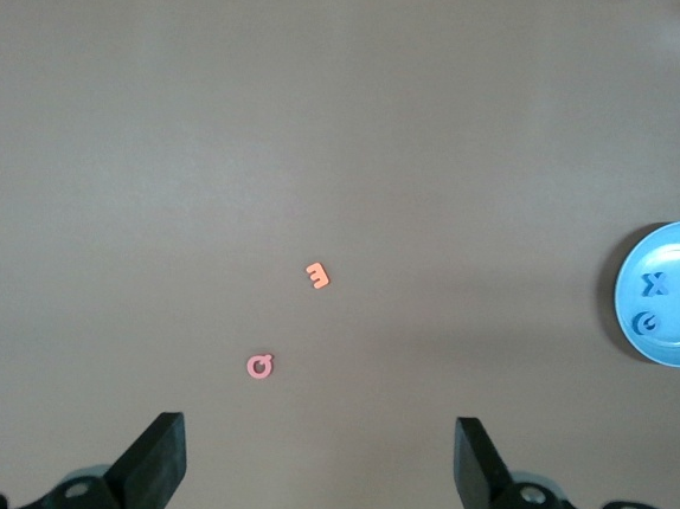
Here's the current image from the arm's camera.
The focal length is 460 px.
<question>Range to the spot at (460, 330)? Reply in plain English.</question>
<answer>The distance between the lens and the spot at (460, 330) is 0.627 m.</answer>
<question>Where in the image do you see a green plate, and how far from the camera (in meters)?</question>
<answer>I'd need a view that shows the green plate, and this one doesn't.</answer>
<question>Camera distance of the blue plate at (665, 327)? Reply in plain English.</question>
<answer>The distance between the camera and the blue plate at (665, 327) comes out to 0.615 m.</answer>
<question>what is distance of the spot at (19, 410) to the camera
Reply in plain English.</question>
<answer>Measured from the camera, the spot at (19, 410) is 0.641 m away.</answer>
